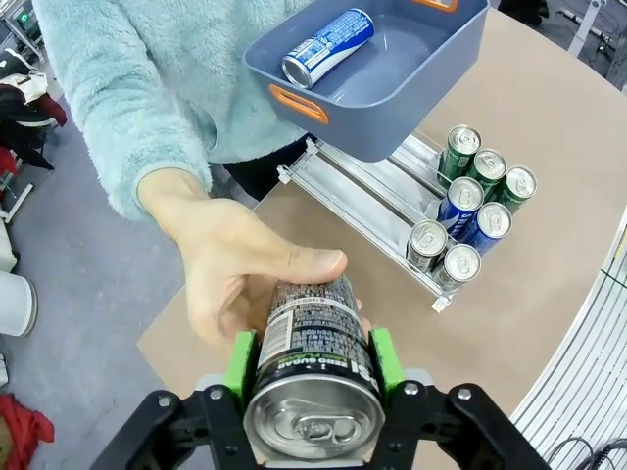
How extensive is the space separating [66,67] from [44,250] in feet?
6.805

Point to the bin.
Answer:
(392,93)

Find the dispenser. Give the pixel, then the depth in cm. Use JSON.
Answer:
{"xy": [357, 191], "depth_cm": 62.9}

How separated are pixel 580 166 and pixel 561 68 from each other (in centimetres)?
28.9

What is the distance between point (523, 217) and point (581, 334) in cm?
32.6

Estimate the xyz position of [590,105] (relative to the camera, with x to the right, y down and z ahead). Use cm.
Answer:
(64.9, -31.2, 60.3)

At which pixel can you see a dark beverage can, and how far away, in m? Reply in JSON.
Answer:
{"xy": [312, 376], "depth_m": 0.101}

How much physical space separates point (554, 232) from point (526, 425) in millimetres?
403

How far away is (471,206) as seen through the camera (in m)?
0.448

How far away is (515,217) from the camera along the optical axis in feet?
1.862

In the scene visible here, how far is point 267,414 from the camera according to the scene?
104 mm

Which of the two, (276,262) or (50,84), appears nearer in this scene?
(276,262)

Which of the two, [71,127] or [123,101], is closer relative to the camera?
[123,101]

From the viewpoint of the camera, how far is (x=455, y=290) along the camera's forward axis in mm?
527

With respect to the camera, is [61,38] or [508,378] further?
[508,378]

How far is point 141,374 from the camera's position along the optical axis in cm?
147.3

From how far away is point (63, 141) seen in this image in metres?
2.066

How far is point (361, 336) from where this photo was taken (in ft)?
0.458

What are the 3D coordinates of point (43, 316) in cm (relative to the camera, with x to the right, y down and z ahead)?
(-164.8, 48.2, 165.8)

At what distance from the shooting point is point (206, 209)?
219 millimetres
